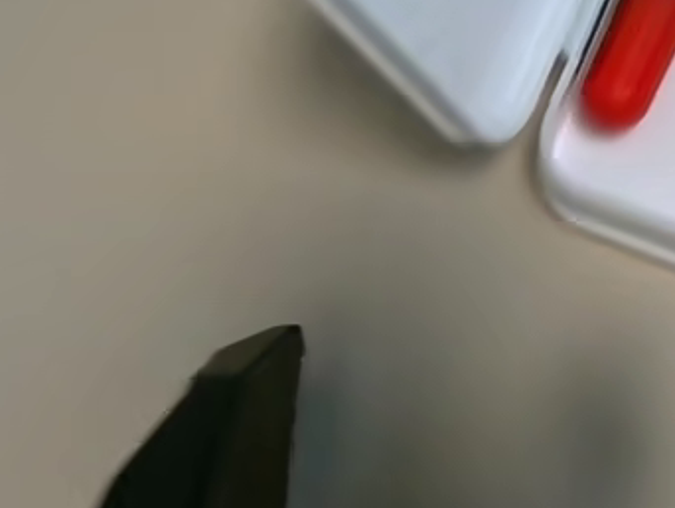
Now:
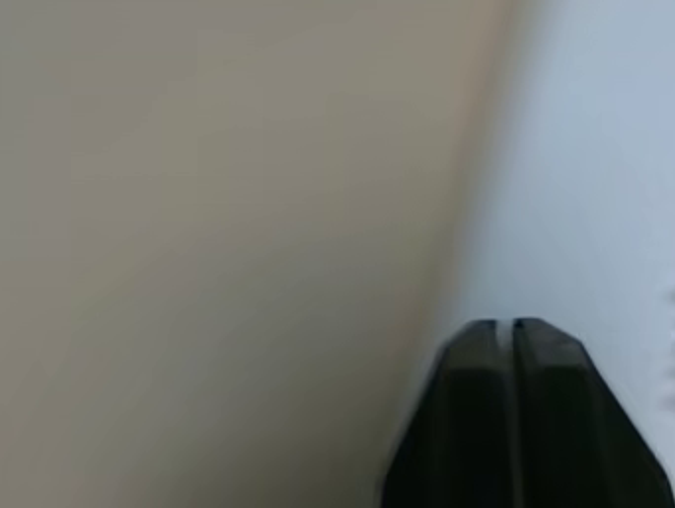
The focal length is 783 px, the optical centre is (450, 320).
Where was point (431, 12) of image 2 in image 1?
out of view
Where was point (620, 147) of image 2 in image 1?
out of view
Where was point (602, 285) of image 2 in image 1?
out of view
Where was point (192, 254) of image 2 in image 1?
out of view
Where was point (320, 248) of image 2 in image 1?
out of view
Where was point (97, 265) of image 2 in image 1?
out of view
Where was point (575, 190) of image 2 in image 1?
out of view
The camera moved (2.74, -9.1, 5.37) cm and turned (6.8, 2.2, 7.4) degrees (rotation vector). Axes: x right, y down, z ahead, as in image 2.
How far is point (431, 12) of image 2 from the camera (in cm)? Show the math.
In image 1: out of view, so can't triangulate
Depth ≈ 17.9 cm
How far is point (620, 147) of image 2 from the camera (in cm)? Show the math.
In image 1: out of view, so can't triangulate
Depth ≈ 14.1 cm
